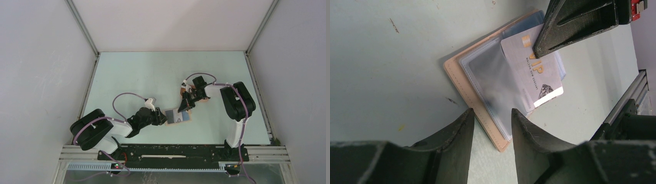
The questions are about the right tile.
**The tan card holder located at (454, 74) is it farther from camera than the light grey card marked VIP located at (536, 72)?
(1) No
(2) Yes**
(1)

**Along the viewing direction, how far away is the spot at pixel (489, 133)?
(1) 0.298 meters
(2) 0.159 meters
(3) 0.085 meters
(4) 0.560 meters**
(2)

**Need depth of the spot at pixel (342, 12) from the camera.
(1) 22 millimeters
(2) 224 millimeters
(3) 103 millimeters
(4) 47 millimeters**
(3)

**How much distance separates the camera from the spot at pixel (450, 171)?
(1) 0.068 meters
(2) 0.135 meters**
(1)

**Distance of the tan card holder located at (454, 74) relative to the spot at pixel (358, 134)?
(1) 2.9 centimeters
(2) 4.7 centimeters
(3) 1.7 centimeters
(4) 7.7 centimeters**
(4)

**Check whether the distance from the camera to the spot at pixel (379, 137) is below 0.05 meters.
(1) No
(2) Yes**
(1)

